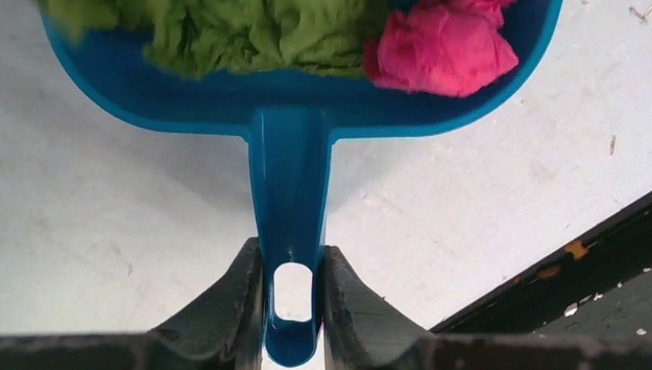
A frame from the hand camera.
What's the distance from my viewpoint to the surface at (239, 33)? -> 0.114 m.
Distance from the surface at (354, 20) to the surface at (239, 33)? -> 0.029 m.
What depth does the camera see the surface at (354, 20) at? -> 0.109 m.
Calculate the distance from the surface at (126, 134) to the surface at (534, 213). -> 0.144 m.
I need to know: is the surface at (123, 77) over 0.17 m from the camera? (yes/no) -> No.
